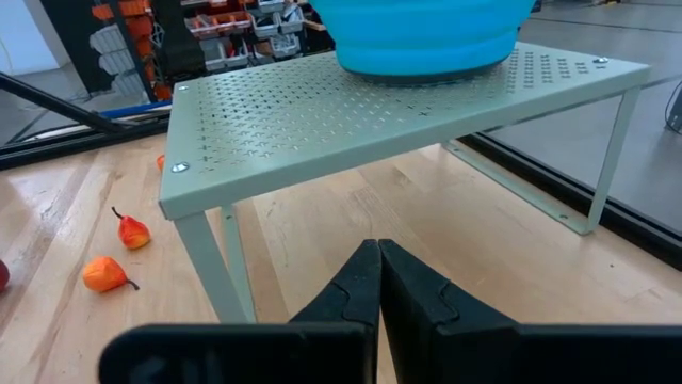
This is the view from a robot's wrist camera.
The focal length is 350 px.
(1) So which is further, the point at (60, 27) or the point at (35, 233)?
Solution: Of the point at (60, 27) and the point at (35, 233), the more remote from the camera is the point at (60, 27).
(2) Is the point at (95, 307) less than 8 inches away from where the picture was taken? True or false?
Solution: false
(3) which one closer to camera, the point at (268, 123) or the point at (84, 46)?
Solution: Between the point at (268, 123) and the point at (84, 46), the one closer to the camera is the point at (268, 123).
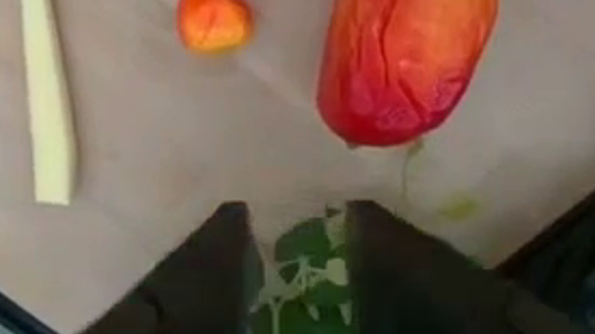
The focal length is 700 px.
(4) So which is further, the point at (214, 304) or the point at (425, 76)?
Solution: Of the point at (214, 304) and the point at (425, 76), the more remote from the camera is the point at (425, 76).
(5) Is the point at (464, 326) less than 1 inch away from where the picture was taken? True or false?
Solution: false
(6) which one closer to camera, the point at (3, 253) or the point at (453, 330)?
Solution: Between the point at (3, 253) and the point at (453, 330), the one closer to the camera is the point at (453, 330).
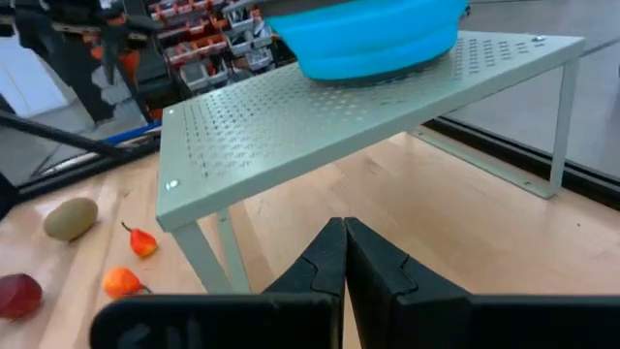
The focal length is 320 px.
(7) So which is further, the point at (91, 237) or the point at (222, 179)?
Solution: Of the point at (91, 237) and the point at (222, 179), the more remote from the camera is the point at (91, 237).
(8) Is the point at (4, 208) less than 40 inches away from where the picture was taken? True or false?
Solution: true
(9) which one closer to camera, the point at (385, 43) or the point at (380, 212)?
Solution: Between the point at (385, 43) and the point at (380, 212), the one closer to the camera is the point at (385, 43).
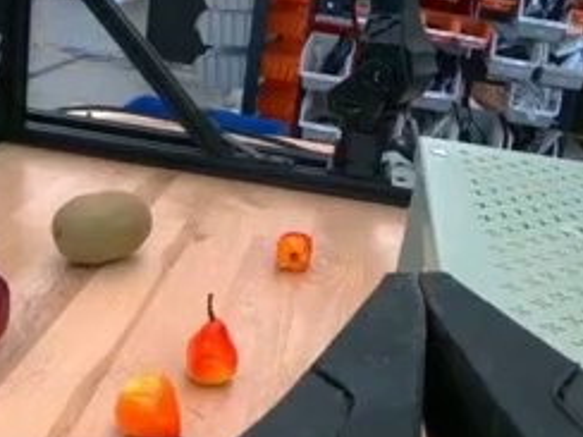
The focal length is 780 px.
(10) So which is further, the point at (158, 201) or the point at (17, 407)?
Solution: Of the point at (158, 201) and the point at (17, 407), the more remote from the camera is the point at (158, 201).
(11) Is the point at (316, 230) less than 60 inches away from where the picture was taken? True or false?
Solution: true
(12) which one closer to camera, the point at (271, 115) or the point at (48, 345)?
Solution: Between the point at (271, 115) and the point at (48, 345), the one closer to the camera is the point at (48, 345).
